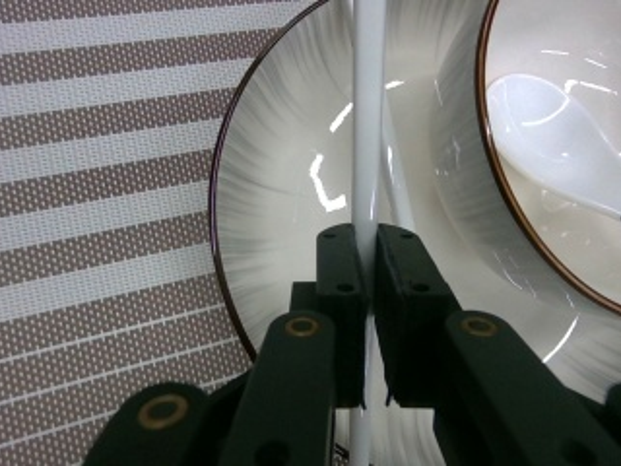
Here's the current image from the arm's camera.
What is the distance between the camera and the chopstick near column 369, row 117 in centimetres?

9

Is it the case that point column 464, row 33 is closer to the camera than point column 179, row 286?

yes

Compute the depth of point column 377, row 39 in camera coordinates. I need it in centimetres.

8

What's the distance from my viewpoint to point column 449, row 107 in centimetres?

11

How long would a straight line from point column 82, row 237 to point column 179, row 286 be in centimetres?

4

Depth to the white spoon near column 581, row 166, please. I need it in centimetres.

14

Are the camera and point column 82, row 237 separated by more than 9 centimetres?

yes

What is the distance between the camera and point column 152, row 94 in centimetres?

16

